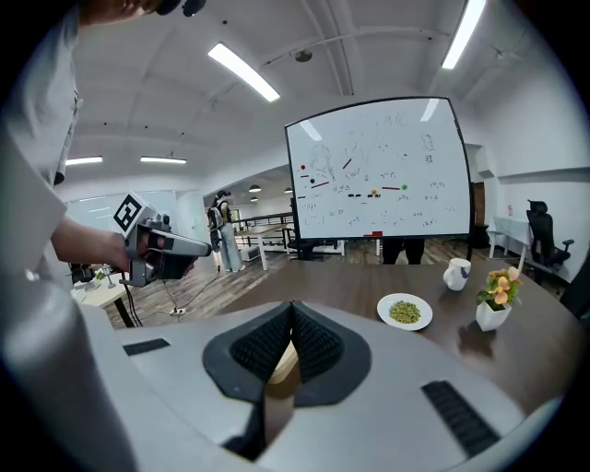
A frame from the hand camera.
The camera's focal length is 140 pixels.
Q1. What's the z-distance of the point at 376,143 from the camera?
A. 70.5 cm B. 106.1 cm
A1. A

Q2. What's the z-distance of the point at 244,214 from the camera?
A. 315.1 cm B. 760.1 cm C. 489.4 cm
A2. C

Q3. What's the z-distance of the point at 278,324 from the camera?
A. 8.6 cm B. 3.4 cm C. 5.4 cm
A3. A

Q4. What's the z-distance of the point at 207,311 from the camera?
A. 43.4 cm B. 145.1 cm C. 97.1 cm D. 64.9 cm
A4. B

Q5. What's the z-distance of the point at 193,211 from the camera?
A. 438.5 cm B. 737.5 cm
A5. A

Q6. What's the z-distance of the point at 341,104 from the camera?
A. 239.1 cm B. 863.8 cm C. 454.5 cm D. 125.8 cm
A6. A

